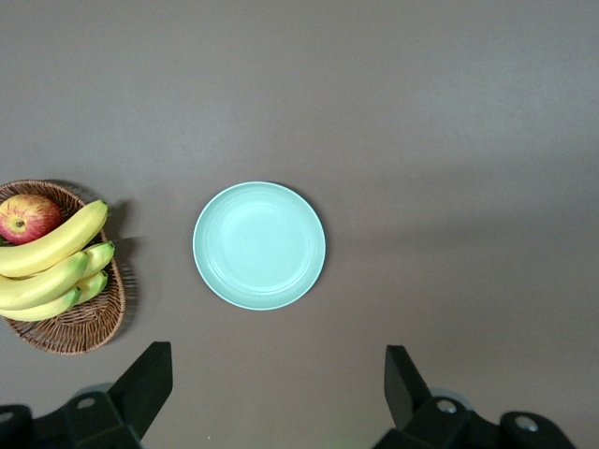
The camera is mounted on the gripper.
Measure the gap from the fingertips to the plate at (258, 234). Answer in millimeters. Answer in a sentence. -> Measured from the fingertips, the plate at (258, 234) is 404 millimeters away.
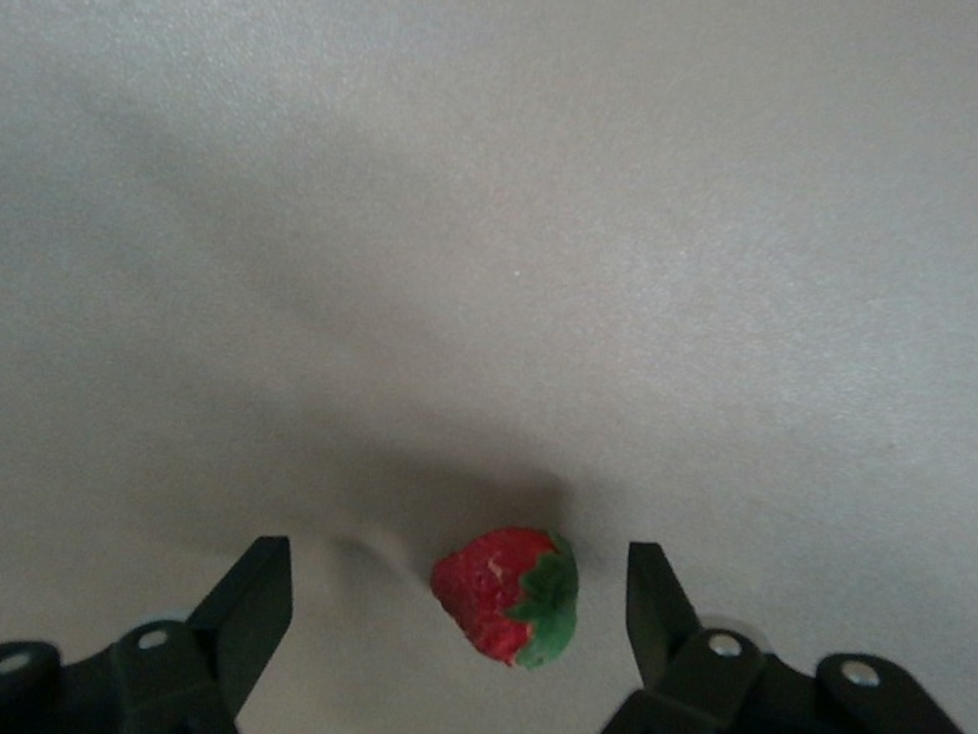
Measure the gap from the fingertips to the red strawberry. Answer in millimeters. Answer in a sentence. -> Measured from the fingertips, the red strawberry is 26 millimeters away.
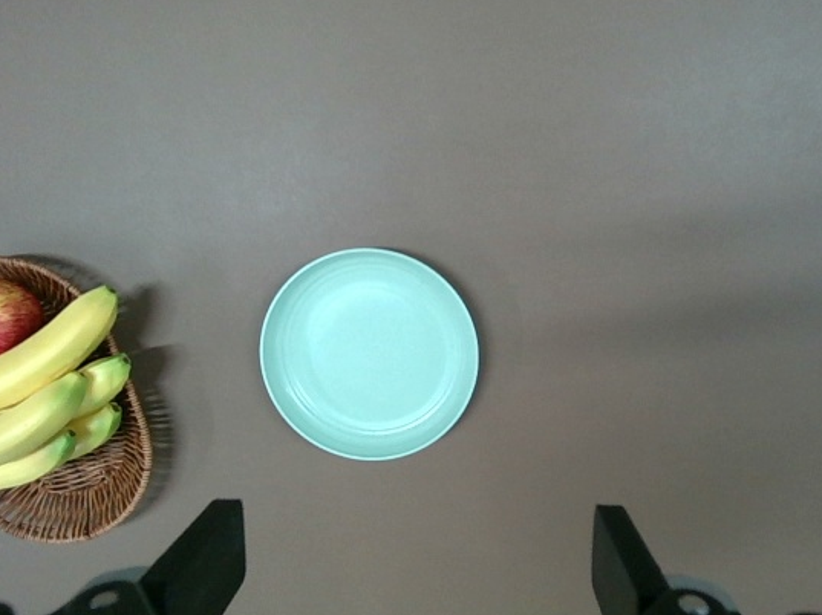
Measure the gap from the fingertips to the plate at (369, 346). Answer in millimeters. Answer in a sentence. -> Measured from the fingertips, the plate is 401 millimeters away.
